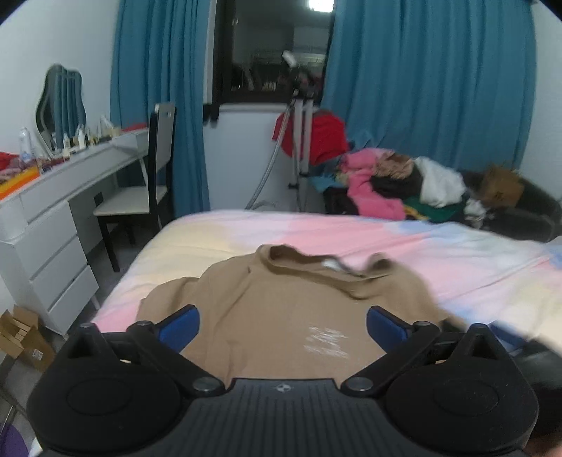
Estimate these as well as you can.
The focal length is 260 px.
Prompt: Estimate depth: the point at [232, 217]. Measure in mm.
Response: 559 millimeters from the camera.

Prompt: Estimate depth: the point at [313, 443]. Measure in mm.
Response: 41 millimeters from the camera.

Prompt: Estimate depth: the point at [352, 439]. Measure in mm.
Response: 42 millimeters from the camera.

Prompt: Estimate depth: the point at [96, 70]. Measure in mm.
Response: 1067 millimeters from the camera.

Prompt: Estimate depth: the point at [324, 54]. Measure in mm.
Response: 1322 millimeters from the camera.

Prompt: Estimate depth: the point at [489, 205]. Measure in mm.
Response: 1182 millimeters from the camera.

